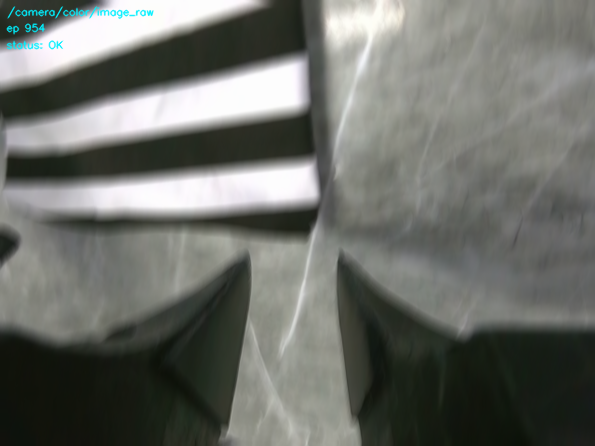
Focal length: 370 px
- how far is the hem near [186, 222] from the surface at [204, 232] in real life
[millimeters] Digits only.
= 24
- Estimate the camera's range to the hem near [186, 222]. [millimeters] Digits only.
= 181
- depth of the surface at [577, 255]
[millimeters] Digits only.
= 129
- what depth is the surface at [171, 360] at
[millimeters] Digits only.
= 65
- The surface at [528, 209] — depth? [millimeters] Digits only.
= 131
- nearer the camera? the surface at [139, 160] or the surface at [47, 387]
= surface at [47, 387]
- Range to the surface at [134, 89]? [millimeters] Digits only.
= 168
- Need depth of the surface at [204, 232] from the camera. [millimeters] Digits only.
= 205
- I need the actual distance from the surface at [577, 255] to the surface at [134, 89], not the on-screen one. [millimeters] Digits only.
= 196
